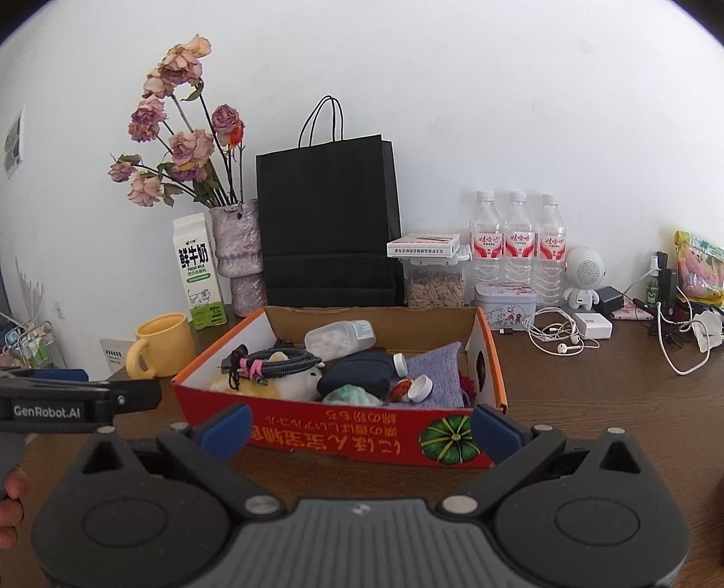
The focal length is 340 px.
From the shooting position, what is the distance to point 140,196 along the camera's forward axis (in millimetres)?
506

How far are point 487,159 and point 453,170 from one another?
72 mm

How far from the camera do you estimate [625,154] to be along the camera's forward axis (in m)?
0.453

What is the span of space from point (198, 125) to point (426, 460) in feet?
2.812

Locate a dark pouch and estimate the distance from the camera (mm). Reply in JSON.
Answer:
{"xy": [357, 372], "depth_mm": 337}

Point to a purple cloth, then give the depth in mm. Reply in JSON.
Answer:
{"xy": [439, 367], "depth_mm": 369}

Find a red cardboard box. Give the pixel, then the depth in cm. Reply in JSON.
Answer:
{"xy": [316, 434], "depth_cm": 29.4}

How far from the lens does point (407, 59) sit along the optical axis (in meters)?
0.501

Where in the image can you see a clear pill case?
(340, 339)

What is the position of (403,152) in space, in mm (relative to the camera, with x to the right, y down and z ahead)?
(80, -338, 586)

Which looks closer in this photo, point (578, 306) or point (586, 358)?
point (586, 358)

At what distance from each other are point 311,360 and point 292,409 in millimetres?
92

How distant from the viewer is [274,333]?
1.748ft

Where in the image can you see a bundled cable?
(276,364)

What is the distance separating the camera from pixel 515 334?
0.518 metres

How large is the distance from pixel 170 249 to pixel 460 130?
79.2 centimetres

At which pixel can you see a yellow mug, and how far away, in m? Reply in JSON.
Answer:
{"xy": [158, 343], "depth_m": 0.453}

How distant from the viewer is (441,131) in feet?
1.807

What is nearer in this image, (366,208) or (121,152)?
(366,208)

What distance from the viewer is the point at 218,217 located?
59.8 cm

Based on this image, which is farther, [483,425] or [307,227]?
[307,227]

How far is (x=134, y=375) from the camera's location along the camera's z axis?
41.8 cm

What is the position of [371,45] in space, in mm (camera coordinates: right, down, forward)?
(18, -566, 502)
